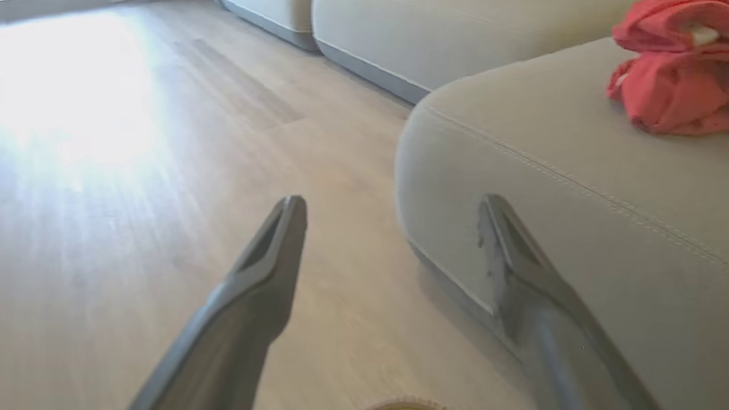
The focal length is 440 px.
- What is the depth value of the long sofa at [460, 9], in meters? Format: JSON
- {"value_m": 1.025}
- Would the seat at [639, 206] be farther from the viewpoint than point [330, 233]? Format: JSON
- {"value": false}
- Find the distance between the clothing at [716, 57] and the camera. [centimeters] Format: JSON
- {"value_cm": 37.6}
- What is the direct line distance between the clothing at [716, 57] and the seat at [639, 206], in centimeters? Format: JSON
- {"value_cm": 16.9}
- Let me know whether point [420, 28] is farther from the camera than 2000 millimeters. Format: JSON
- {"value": false}
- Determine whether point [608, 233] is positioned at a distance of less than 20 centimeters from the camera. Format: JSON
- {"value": false}
